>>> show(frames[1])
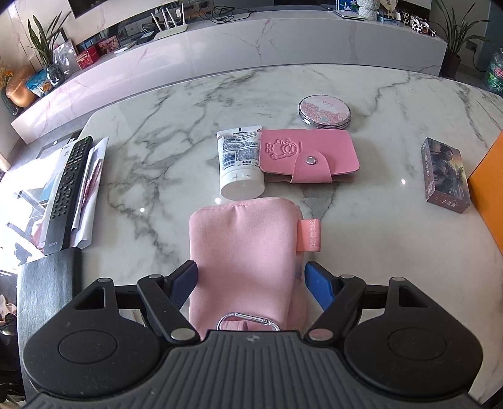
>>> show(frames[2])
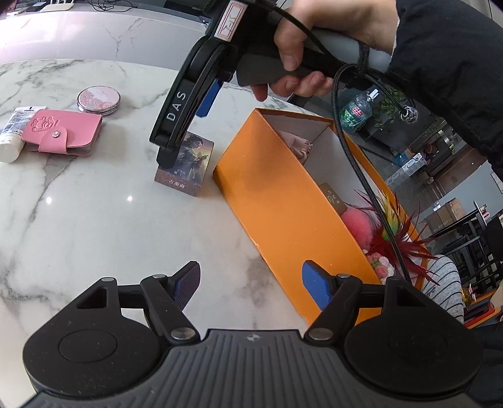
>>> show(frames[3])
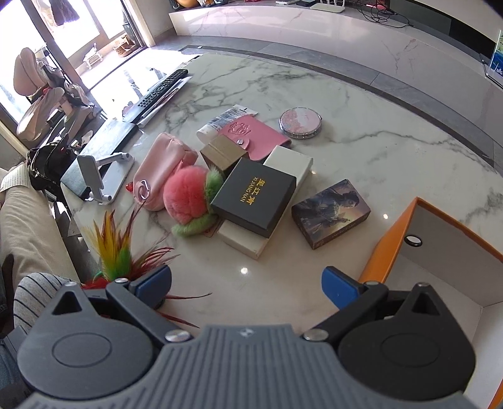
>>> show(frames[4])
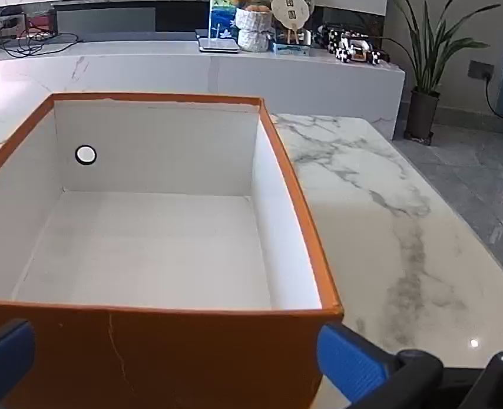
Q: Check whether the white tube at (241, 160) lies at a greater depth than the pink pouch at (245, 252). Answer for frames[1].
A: Yes.
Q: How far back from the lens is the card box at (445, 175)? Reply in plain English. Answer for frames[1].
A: The card box at (445, 175) sits about 19.0cm away.
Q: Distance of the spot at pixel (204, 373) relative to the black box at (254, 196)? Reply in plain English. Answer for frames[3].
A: Estimated: 21.1cm.
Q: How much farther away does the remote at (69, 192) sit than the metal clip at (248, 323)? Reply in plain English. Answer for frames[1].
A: Something like 10.2cm.
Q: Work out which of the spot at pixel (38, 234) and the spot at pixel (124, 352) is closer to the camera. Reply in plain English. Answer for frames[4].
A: It's the spot at pixel (124, 352).
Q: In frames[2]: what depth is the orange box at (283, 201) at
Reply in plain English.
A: Somewhere near 23.3cm.
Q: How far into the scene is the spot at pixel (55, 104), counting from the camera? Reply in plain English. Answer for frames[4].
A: Depth: 39.5cm.
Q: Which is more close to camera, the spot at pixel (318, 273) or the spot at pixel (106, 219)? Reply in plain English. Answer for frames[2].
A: I'd say the spot at pixel (318, 273).
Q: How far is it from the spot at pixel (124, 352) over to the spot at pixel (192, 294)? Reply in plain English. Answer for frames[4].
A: I get 14.8cm.
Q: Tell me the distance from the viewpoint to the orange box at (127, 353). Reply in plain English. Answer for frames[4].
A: About 18.7cm.
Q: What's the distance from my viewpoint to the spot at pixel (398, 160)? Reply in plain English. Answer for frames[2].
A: That's 302.2cm.
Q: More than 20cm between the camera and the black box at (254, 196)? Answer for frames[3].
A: Yes.
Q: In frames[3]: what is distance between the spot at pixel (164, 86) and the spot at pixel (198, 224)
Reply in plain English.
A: roughly 43.1cm
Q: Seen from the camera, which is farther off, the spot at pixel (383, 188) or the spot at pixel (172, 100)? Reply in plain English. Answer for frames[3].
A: That would be the spot at pixel (172, 100).
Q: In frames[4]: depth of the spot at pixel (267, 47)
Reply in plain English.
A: Looks like 157.6cm.
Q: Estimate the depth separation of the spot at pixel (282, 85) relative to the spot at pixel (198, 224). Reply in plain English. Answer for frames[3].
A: Around 12.9cm, I think.
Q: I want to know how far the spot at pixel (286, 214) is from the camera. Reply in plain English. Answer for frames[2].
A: The camera is 23.5cm from the spot at pixel (286, 214).
